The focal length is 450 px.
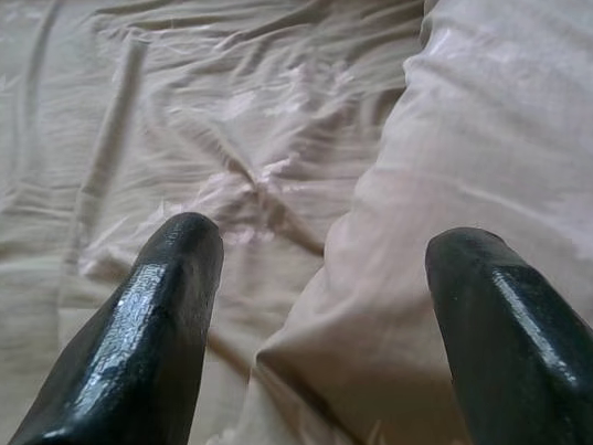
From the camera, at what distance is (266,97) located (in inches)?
20.18

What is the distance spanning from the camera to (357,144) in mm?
442

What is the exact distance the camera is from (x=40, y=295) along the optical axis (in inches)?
13.74

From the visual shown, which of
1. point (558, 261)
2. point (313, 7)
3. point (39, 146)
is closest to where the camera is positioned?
point (558, 261)

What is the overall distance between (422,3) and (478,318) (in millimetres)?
625

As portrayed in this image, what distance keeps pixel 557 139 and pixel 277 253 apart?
0.689 ft

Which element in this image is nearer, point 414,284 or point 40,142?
point 414,284

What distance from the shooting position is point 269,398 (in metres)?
0.254

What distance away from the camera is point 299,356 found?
0.730 ft

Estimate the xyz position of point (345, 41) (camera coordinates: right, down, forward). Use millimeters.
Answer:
(63, -235, 573)

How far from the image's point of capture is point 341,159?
42.8 cm

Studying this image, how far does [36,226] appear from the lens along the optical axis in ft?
1.328

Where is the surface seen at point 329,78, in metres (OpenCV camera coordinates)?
(0.039, -0.170, 0.524)

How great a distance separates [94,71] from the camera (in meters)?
0.587

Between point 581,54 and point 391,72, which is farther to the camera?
point 391,72

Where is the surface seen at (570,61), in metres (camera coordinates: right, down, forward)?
(0.196, -0.116, 0.315)

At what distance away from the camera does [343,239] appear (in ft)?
0.880

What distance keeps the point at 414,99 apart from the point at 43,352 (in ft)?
1.085

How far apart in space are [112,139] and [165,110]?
2.73 inches

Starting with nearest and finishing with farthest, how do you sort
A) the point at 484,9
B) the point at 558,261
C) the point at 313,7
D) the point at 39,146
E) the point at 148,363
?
the point at 148,363
the point at 558,261
the point at 484,9
the point at 39,146
the point at 313,7

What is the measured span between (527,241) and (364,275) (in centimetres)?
8.1

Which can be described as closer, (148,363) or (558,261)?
(148,363)

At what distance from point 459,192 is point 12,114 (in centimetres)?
54.4
